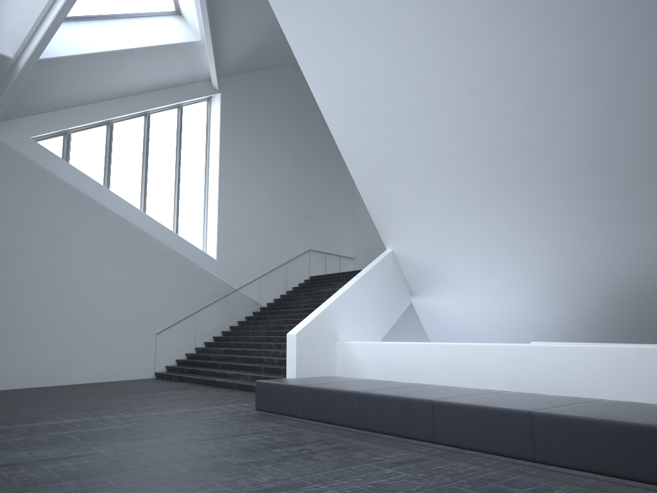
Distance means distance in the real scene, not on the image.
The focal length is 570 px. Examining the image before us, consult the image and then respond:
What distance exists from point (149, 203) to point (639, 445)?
51.7ft

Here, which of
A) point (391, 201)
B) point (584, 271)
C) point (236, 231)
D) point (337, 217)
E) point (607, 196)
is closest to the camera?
point (607, 196)

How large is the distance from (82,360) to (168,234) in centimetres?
451

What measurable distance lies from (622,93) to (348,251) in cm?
1795

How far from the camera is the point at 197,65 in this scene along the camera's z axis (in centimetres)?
1793

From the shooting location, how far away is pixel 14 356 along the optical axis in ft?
43.8

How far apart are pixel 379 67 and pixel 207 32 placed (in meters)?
6.89

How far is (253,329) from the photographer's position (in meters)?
18.1

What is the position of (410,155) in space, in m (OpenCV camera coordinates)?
(1.84, -2.03, 12.73)

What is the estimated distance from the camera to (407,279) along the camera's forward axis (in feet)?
58.0

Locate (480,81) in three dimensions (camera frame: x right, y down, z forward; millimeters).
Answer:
(2632, -2842, 9826)

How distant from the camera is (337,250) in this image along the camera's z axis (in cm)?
2498

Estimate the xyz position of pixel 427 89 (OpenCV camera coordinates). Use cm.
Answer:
(188, -298, 1081)

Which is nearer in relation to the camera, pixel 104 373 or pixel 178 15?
pixel 104 373

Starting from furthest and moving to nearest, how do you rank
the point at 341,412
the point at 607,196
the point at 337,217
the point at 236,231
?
the point at 337,217
the point at 236,231
the point at 607,196
the point at 341,412

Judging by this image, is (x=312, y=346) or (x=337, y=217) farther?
(x=337, y=217)

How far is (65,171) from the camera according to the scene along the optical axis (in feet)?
48.6

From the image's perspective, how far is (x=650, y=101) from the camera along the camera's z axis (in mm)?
8095

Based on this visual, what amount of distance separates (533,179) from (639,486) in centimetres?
732

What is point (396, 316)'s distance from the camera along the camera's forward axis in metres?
16.8

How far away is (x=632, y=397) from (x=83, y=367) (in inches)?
497

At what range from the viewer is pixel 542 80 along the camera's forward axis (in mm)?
9002
